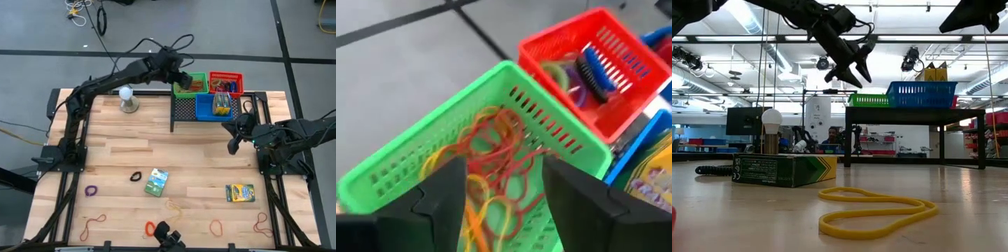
Input: I'd like the distance from the camera to the green basket at 406,153. Report lengths in metres. Answer in a sentence.
Output: Looking through the camera, the green basket at 406,153 is about 0.167 m away.
Input: I'd like the distance from the camera to the spot at 495,103. Report lengths in metres. Answer in a sentence.
Output: Looking through the camera, the spot at 495,103 is about 0.223 m away.
Input: I'd like the distance from the camera to the spot at 411,217. Report lengths in metres. Answer in a sentence.
Output: Looking through the camera, the spot at 411,217 is about 0.057 m away.
Input: I'd like the distance from the camera to the spot at 415,197. Report lengths in metres. Answer in a sentence.
Output: Looking through the camera, the spot at 415,197 is about 0.067 m away.
Input: I'd like the distance from the camera to the spot at 485,160. Report lengths in metres. Answer in a sentence.
Output: Looking through the camera, the spot at 485,160 is about 0.197 m away.
